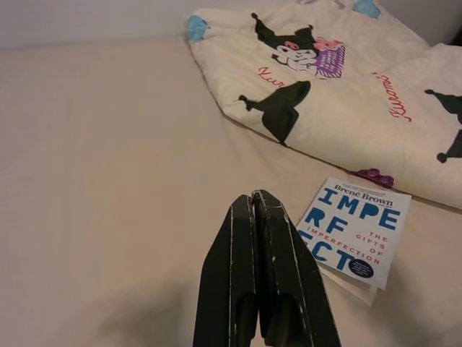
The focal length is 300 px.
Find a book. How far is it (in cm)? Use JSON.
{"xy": [355, 228], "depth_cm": 46.4}
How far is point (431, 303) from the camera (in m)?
0.427
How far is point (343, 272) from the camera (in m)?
0.407
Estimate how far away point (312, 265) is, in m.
0.071
